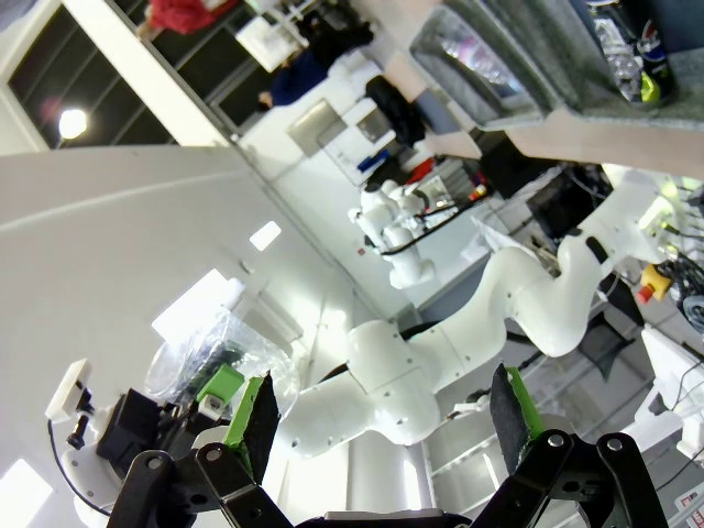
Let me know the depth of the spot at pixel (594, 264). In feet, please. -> 2.1 feet
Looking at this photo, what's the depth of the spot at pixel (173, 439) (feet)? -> 1.0 feet
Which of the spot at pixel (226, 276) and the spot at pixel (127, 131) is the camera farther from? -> The spot at pixel (127, 131)
